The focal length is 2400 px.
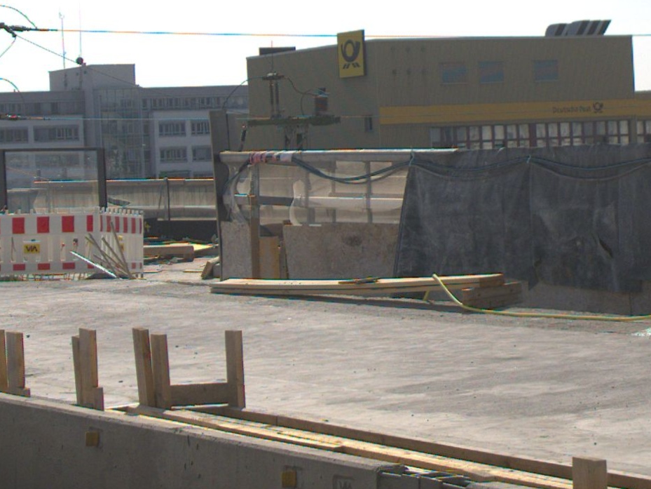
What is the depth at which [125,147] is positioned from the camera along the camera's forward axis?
146 ft

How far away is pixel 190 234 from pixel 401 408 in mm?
30346

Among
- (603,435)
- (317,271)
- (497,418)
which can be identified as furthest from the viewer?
(317,271)

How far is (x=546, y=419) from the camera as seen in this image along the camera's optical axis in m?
14.2

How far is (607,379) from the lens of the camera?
15881 mm

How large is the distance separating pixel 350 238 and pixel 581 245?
3.99 metres

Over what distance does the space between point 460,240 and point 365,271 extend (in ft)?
6.14

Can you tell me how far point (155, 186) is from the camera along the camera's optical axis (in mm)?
45190

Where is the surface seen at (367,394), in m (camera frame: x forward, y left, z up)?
(15.83, -0.28, -0.98)

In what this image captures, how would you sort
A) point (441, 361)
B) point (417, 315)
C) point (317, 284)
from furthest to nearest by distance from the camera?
1. point (317, 284)
2. point (417, 315)
3. point (441, 361)

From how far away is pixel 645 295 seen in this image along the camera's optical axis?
70.7 feet

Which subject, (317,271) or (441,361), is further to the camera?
(317,271)

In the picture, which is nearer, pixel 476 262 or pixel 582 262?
pixel 582 262

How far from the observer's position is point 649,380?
15.7 metres

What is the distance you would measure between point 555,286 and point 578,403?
7.86 meters

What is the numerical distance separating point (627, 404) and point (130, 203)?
102 feet

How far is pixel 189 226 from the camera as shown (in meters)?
45.0

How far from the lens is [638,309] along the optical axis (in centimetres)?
2175

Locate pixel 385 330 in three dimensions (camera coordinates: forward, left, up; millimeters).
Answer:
(20064, -499, -705)

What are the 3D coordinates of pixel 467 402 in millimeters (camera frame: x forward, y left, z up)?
(15127, -884, -982)

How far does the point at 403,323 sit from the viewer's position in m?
20.5

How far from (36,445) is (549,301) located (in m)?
13.3
